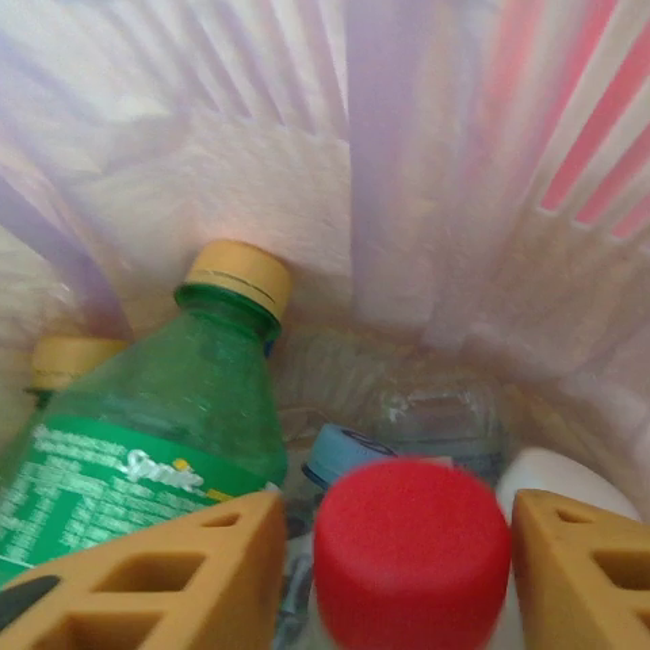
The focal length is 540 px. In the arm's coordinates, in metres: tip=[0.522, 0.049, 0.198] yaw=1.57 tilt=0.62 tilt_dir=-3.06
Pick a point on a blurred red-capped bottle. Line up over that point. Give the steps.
Blurred red-capped bottle: at (409, 549)
Spot straight below the gripper: (397, 518)
Error right in the image ≈ 0.003 m
Error up in the image ≈ -0.001 m
Image right, in the arm's axes = (cos(yaw), sin(yaw)) = (cos(1.57), sin(1.57)) = (0.001, 1.000)
Image up, in the arm's axes = (-sin(yaw), cos(yaw)) = (-1.000, 0.001)
Move = error right × image right + error up × image up = 0.003 × (0.001, 1.000) + (-0.001) × (-1.000, 0.001) = (0.001, 0.003) m
New position = tip + move = (0.522, 0.049) + (0.001, 0.003) = (0.523, 0.052) m
Distance to move = √(0.001² + 0.003²) = 0.003 m
Lined up before the move (within 0.02 m)? 0.003 < 0.02, so yes
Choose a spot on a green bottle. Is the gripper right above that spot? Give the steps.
Green bottle: at (137, 434)
Spot straight below the gripper: (397, 518)
Error right in the image ≈ -0.056 m
Error up in the image ≈ 0.014 m
Image right, in the arm's axes = (cos(yaw), sin(yaw)) = (cos(1.57), sin(1.57)) = (0.001, 1.000)
Image up, in the arm's axes = (-sin(yaw), cos(yaw)) = (-1.000, 0.001)
Move = error right × image right + error up × image up = -0.056 × (0.001, 1.000) + 0.014 × (-1.000, 0.001) = (-0.014, -0.056) m
New position = tip + move = (0.522, 0.049) + (-0.014, -0.056) = (0.508, -0.007) m
Distance to move = √((-0.014)² + (-0.056)²) = 0.058 m
Lined up (within 0.02 m)? 0.058 ≥ 0.02, so no
